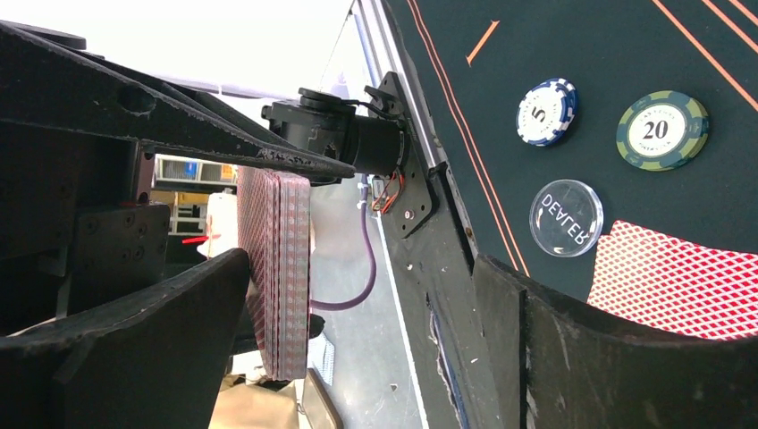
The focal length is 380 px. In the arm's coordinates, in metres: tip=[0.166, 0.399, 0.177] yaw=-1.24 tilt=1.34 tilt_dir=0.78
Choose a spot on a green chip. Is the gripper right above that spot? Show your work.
Green chip: at (661, 131)
Spot straight below the gripper: (606, 267)
Error right in the image ≈ 0.043 m
Error up in the image ≈ 0.066 m
Image right, in the arm's axes = (cos(yaw), sin(yaw)) = (cos(-1.24), sin(-1.24)) = (0.325, -0.946)
Image up, in the arm's axes = (-sin(yaw), cos(yaw)) = (0.946, 0.325)
Move = error right × image right + error up × image up = 0.043 × (0.325, -0.946) + 0.066 × (0.946, 0.325) = (0.076, -0.019) m
Target = tip + move = (0.166, 0.399) + (0.076, -0.019) = (0.242, 0.380) m
Distance to move = √(0.076² + (-0.019)²) = 0.078 m
Lined up (within 0.02 m)? 0.078 ≥ 0.02, so no
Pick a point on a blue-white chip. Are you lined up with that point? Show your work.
Blue-white chip: at (548, 105)
Spot straight below the gripper: (606, 267)
Error right in the image ≈ -0.016 m
Error up in the image ≈ 0.106 m
Image right, in the arm's axes = (cos(yaw), sin(yaw)) = (cos(-1.24), sin(-1.24)) = (0.325, -0.946)
Image up, in the arm's axes = (-sin(yaw), cos(yaw)) = (0.946, 0.325)
Move = error right × image right + error up × image up = -0.016 × (0.325, -0.946) + 0.106 × (0.946, 0.325) = (0.095, 0.050) m
Target = tip + move = (0.166, 0.399) + (0.095, 0.050) = (0.261, 0.449) m
Distance to move = √(0.095² + 0.050²) = 0.107 m
Lined up (within 0.02 m)? 0.107 ≥ 0.02, so no
